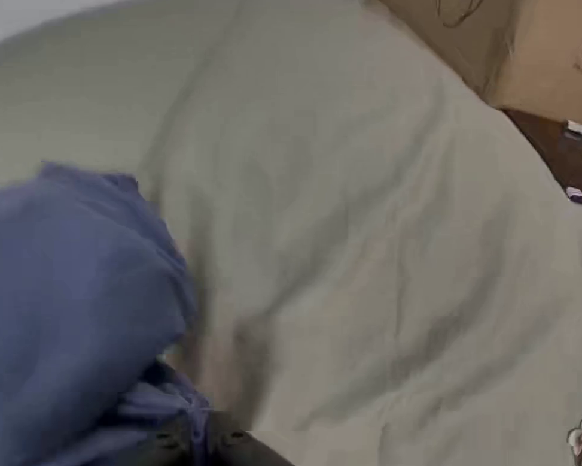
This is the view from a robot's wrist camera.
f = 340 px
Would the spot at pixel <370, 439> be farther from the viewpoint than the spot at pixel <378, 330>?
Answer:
No.
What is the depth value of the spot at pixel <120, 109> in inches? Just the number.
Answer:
14.6
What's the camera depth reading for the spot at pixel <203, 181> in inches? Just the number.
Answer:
11.5
